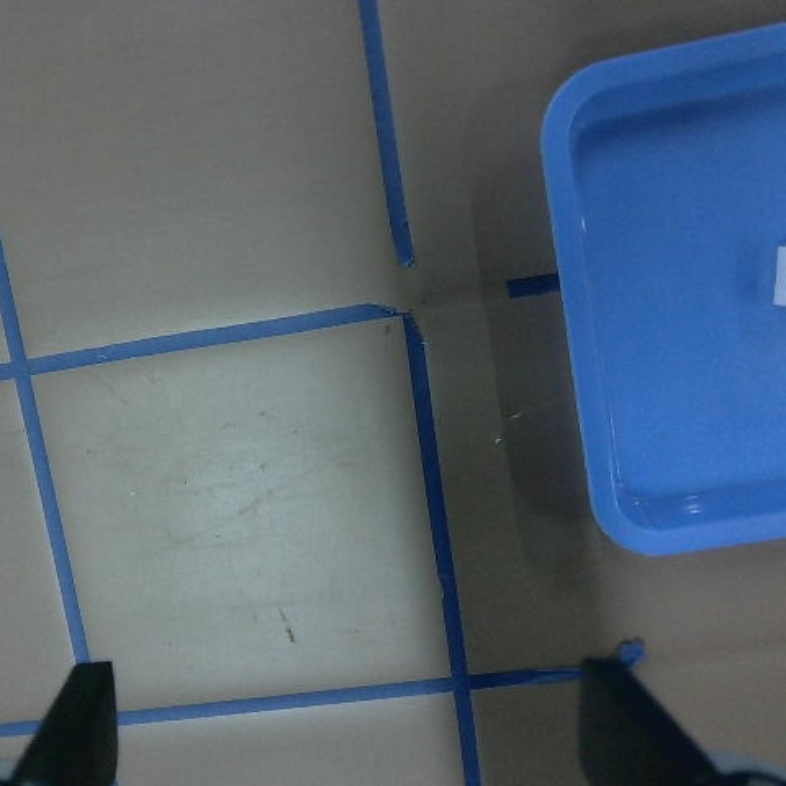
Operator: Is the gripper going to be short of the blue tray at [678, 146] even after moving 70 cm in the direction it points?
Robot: no
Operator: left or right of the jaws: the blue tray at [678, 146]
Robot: right
